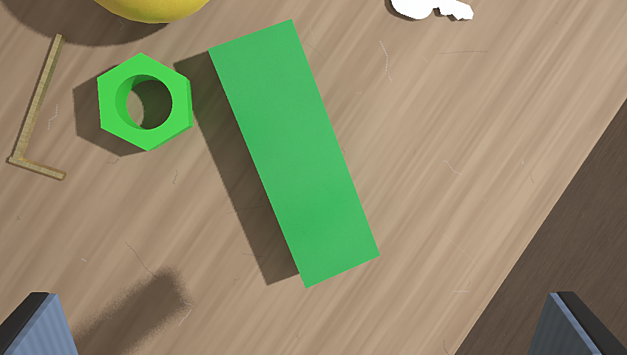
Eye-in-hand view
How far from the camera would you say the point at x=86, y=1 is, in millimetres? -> 172 mm
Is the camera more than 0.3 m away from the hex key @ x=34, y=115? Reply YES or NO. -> NO
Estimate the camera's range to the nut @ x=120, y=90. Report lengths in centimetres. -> 16.5 cm
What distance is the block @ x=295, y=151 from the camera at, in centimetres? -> 17.3 cm
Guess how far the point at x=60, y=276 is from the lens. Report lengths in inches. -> 7.1 in
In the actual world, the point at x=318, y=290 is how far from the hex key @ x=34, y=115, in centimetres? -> 14.0 cm
